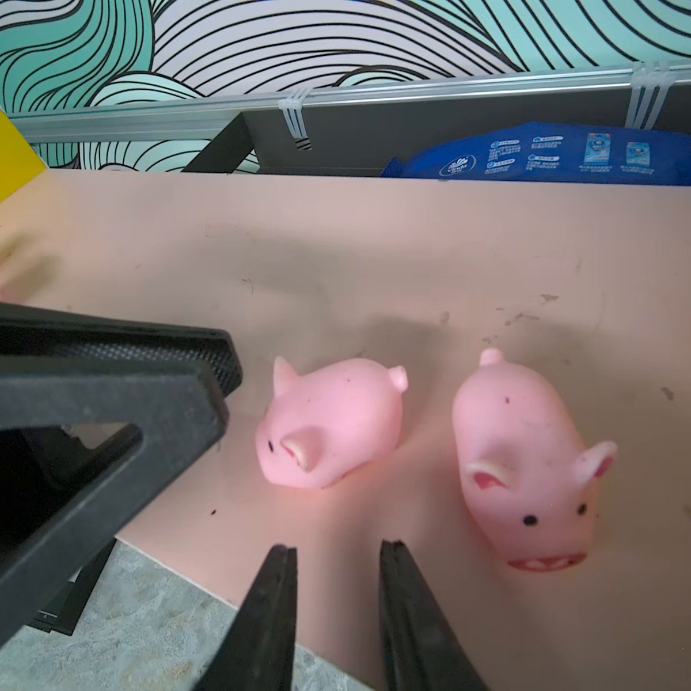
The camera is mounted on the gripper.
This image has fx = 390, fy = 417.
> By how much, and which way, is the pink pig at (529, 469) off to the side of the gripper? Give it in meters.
0.044 right
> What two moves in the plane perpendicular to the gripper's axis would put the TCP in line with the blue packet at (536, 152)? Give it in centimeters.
13.8 right, 7.7 up
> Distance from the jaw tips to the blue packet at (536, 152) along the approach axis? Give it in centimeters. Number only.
22.6
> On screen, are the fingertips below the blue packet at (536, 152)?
yes
